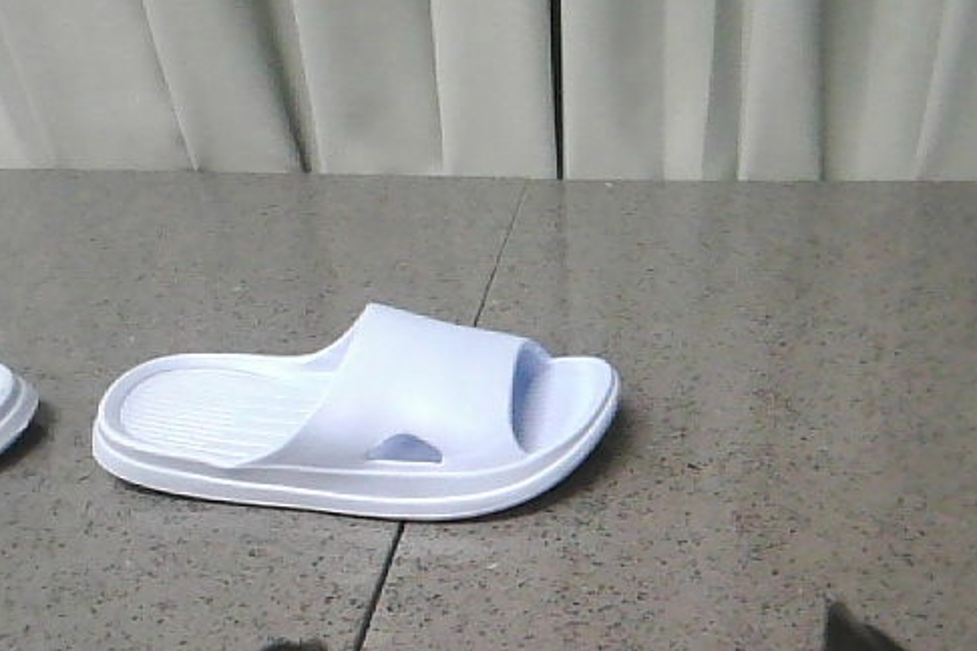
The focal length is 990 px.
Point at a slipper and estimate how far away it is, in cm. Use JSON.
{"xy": [421, 418], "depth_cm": 41.6}
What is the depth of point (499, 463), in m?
0.415
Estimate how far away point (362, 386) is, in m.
0.417
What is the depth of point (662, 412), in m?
0.487
